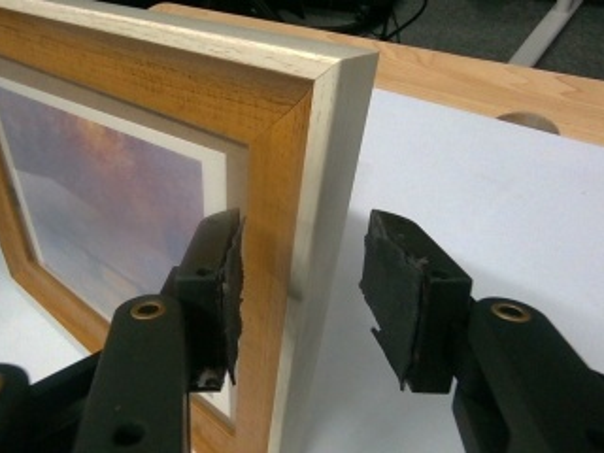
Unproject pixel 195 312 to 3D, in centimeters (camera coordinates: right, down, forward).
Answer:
(-1.8, 1.5, 6.8)

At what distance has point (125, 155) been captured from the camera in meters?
0.147

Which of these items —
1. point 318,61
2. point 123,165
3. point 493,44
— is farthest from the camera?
point 493,44

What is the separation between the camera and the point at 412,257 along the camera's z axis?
81 millimetres

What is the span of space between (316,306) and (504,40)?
1.575 meters

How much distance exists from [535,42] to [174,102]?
153.3 centimetres

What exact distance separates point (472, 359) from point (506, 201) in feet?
0.791

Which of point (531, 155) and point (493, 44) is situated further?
point (493, 44)

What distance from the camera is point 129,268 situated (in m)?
0.181

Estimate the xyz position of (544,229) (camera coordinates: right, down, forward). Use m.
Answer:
(0.148, 0.002, 0.266)

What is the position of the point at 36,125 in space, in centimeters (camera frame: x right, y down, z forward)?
(-12.6, -4.8, 18.3)

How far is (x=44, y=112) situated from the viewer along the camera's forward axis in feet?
0.573

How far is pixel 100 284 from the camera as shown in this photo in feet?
0.689

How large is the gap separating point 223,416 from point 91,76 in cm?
13.8

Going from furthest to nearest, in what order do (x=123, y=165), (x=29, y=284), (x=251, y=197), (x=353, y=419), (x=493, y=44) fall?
(x=493, y=44), (x=29, y=284), (x=353, y=419), (x=123, y=165), (x=251, y=197)

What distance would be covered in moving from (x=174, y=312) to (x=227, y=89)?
5.4 centimetres

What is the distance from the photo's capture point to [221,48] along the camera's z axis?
0.087 m

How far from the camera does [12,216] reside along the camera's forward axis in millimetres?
238

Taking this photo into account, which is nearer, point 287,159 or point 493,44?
point 287,159

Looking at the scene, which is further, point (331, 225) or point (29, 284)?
point (29, 284)

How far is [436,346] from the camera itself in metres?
0.078

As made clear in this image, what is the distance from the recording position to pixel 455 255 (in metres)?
0.263

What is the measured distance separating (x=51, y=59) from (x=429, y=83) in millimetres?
335
